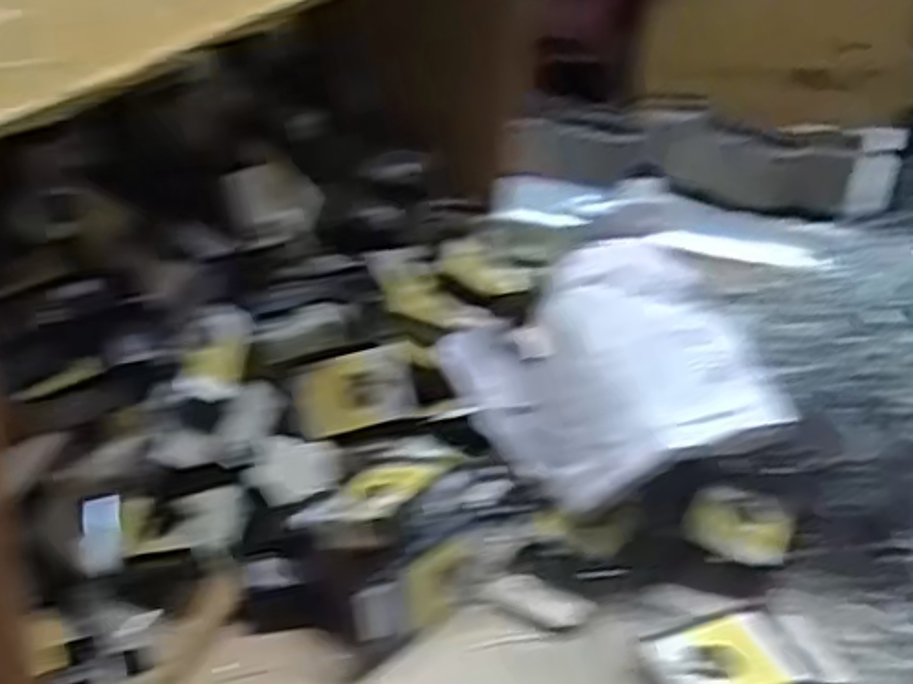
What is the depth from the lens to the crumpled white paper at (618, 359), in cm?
61.9
